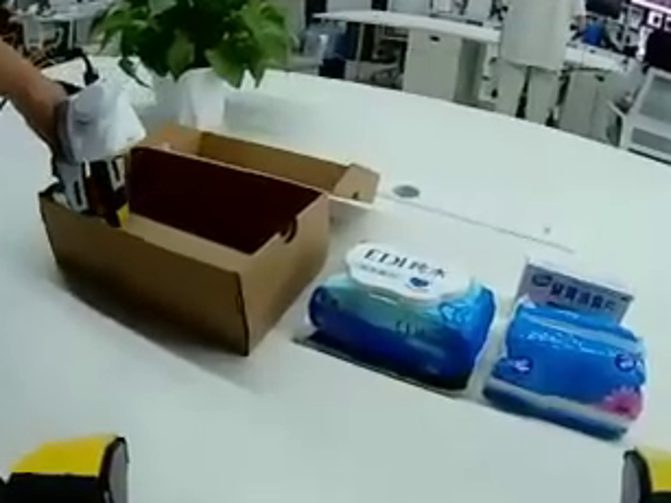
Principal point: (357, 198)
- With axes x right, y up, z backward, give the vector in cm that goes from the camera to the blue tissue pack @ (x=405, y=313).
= (2.5, -6.3, -36.2)
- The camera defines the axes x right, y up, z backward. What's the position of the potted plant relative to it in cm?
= (-29.1, 34.8, -71.1)
